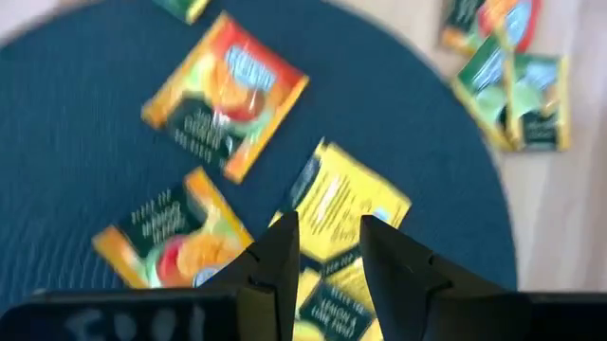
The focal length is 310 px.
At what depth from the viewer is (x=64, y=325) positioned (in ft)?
0.12

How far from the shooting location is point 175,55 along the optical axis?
0.18 m

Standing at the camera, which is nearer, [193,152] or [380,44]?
[193,152]

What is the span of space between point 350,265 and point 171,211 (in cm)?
11.2

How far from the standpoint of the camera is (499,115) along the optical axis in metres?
0.23

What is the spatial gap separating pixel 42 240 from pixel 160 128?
83 millimetres

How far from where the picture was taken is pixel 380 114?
209 mm

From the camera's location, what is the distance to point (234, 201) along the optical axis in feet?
0.60

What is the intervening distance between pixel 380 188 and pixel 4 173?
0.21 m

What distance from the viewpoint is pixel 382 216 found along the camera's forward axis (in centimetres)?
20.1

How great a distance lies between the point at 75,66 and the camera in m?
0.17

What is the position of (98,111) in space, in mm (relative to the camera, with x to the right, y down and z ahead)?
(-114, -34, 166)

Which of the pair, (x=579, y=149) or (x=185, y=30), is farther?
(x=579, y=149)

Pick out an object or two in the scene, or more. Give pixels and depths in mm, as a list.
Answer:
- orange-red packet (226, 95): 180 mm
- yellow packet (347, 203): 196 mm

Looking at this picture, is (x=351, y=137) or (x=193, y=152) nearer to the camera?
(x=193, y=152)

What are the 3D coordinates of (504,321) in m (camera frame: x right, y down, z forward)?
(0.028, 0.021, 0.042)

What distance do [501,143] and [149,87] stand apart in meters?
0.25

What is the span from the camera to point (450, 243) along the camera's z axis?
21.7 cm
